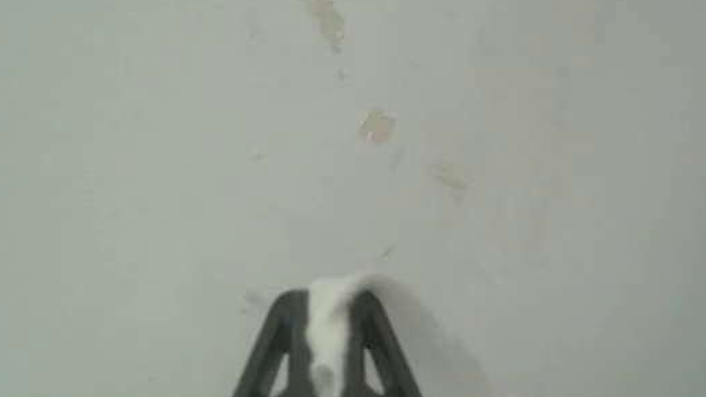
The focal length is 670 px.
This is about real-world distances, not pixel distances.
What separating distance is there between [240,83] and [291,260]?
0.09 metres

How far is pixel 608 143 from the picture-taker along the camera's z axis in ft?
1.22

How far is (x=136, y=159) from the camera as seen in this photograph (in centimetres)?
31.9

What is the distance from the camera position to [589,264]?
37.2 cm

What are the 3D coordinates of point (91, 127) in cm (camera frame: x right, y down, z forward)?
(-12.1, -3.3, 31.4)

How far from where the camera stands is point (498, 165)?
1.173 ft

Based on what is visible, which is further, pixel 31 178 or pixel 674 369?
pixel 674 369

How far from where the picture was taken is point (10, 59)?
0.997 ft

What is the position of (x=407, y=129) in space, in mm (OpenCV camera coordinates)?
(27, -35, 346)

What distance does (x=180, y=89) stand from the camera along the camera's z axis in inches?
12.64

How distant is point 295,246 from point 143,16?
0.13m

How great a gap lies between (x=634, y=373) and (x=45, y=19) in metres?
0.36

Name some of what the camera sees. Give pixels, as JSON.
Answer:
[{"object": "small triangular cut-out", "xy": [280, 374]}]

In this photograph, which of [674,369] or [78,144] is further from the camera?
[674,369]

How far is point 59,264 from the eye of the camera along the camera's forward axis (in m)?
0.32

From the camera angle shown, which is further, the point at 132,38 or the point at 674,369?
the point at 674,369

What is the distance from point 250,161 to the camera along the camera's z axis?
1.085 feet

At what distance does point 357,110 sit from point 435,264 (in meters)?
0.09
